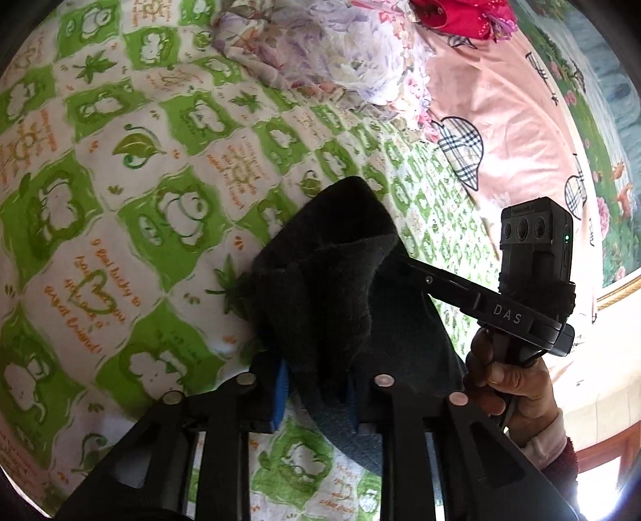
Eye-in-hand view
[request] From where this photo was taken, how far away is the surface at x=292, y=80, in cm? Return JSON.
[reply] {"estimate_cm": 17.3}
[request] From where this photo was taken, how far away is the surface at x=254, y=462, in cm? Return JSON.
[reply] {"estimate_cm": 8.3}
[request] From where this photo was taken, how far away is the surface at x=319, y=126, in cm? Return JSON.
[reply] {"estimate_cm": 19.4}
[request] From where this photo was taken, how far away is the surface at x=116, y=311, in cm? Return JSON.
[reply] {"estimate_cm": 6.6}
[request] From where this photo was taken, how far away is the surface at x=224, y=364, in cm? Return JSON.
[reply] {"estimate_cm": 9.1}
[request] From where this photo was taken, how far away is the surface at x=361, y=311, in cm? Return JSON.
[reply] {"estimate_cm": 9.5}
